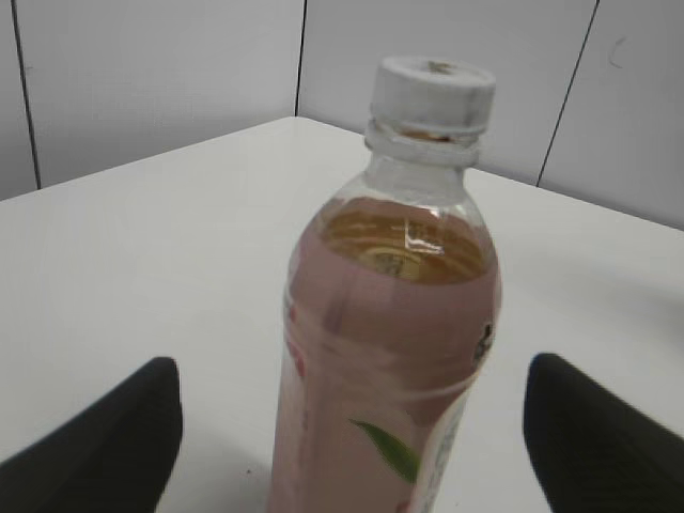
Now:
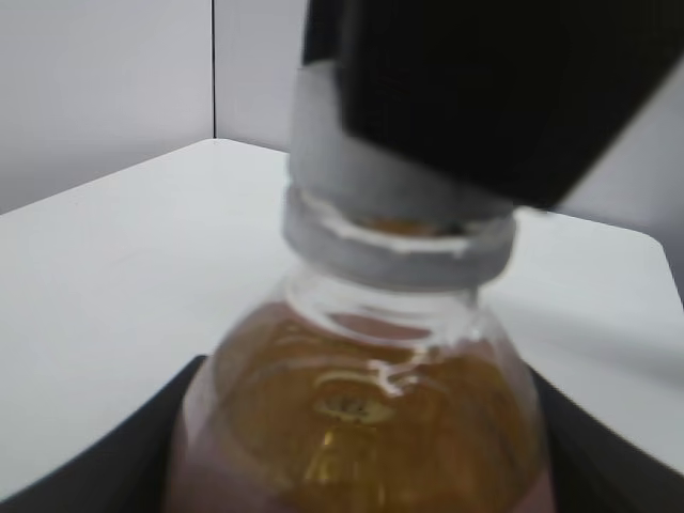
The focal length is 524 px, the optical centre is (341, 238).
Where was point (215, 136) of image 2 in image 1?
[296, 114]
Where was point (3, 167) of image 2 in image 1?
[124, 126]
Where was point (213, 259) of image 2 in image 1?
[289, 215]
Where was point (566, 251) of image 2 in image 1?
[610, 242]
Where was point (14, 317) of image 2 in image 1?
[137, 241]
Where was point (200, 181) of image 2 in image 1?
[281, 151]
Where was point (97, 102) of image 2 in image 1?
[202, 76]
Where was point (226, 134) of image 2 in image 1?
[305, 113]
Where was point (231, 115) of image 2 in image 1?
[312, 96]
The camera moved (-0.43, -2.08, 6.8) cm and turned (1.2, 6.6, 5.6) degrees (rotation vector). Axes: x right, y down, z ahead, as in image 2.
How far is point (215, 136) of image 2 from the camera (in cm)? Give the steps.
Match in image 1: (296, 114)
Lens distortion: small
Without the rotation = (296, 114) rotated by (-1.2, -6.6, -5.6) degrees = (223, 131)
Parallax in x = 223 - 215 = 8 px, too small to triangulate
Depth by eye ≈ 76.7 cm
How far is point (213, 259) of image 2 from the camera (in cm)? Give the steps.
Match in image 1: (289, 215)
Lens distortion: small
Without the rotation = (289, 215) rotated by (-1.2, -6.6, -5.6) degrees = (226, 234)
Parallax in y = 234 - 259 = -25 px
Pixels from centre = 234 - 238 = -4 px
Depth = (focal length * move down - pixels from centre * move ahead) / parallax = (524 * (-2.08) - (-4) * 6.8) / (-25) = (-1089.92 - (-27.2)) / (-25) = -1062.72 / (-25) = 42.5 cm
